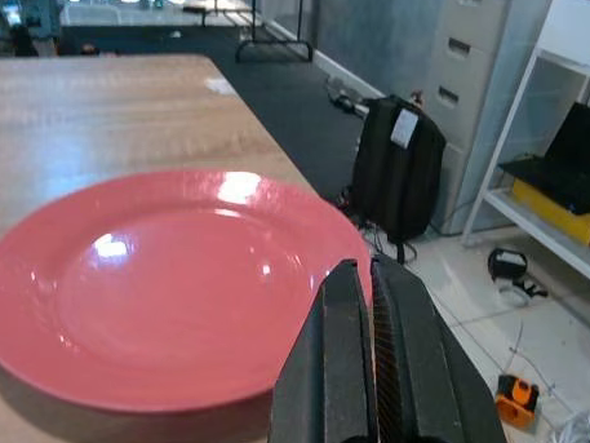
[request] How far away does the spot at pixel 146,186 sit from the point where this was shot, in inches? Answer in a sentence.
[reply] The spot at pixel 146,186 has a depth from the camera of 14.0 in.
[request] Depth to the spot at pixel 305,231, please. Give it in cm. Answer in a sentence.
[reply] In this image, the depth of the spot at pixel 305,231 is roughly 32.5 cm.
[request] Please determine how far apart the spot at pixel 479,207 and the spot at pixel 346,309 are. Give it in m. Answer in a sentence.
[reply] The segment joining the spot at pixel 479,207 and the spot at pixel 346,309 has a length of 1.512 m.
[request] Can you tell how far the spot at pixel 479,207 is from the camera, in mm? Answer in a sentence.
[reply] Measured from the camera, the spot at pixel 479,207 is 1501 mm away.
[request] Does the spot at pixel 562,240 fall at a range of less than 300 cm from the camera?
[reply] yes
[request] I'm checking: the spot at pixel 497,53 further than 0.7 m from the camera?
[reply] yes
